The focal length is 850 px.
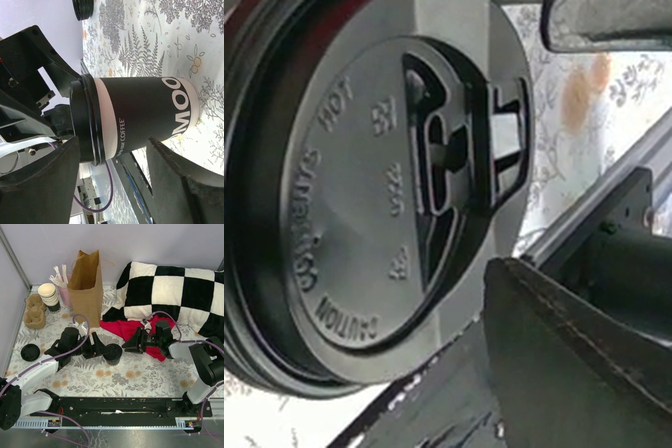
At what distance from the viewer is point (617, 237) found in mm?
559

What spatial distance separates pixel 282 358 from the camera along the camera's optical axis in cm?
14.1

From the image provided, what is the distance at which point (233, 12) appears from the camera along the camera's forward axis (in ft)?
0.411

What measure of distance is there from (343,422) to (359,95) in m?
0.262

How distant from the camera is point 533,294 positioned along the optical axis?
0.127 metres

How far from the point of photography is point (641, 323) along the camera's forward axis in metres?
0.539

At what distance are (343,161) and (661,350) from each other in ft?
0.184

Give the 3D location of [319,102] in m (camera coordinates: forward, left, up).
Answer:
(0.126, 0.019, 0.018)

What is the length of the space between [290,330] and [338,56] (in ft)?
0.142

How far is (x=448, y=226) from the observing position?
0.162 metres

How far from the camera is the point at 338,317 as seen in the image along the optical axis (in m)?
0.141

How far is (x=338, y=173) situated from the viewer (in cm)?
13.5

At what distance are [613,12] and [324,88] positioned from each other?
0.281ft

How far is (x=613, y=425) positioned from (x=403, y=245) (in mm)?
67

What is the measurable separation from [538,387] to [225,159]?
54mm

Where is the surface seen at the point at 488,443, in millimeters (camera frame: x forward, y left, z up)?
(491, -20, -120)

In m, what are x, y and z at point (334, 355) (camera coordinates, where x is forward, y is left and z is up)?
(0.143, 0.019, -0.022)

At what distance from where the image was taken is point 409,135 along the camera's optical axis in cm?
14.9
